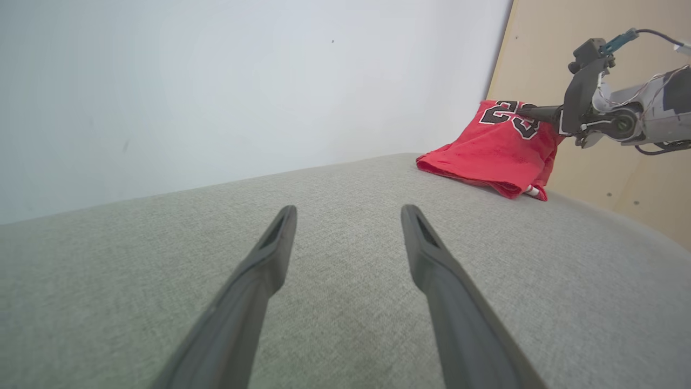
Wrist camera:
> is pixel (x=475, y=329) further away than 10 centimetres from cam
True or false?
False
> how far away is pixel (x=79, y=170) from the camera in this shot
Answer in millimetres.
334 millimetres
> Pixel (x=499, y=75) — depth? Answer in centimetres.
85.9 centimetres
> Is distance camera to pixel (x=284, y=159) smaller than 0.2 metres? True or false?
False
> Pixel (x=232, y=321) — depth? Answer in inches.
2.4 inches
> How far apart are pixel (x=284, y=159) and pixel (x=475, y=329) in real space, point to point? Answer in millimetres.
493 millimetres
